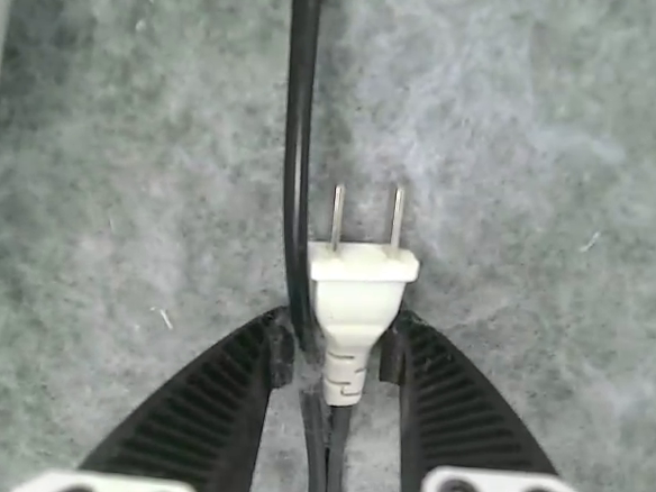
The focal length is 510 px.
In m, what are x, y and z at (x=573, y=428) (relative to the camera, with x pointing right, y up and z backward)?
(0.064, -0.047, -0.131)

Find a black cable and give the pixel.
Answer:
(300,142)

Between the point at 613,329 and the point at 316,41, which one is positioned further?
the point at 613,329

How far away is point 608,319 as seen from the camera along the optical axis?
12.0cm

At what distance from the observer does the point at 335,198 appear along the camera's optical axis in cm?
10.8

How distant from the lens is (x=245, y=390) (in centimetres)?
9.8

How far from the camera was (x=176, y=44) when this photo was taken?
97 mm

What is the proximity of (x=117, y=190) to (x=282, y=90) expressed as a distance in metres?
0.040

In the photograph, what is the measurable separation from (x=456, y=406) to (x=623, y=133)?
6.6 cm

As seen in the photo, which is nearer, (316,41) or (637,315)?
(316,41)

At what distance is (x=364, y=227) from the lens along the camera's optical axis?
0.110m

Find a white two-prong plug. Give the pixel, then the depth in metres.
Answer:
(357, 283), 0.102 metres

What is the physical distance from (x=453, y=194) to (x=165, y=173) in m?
0.060

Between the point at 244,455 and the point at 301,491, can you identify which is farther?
the point at 301,491

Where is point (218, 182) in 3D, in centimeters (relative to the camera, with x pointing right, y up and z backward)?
(-2.3, 1.3, -10.6)

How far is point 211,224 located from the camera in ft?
0.359

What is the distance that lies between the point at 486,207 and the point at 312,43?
0.050 metres

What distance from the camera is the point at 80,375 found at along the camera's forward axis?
0.403 ft

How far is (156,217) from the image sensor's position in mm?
109
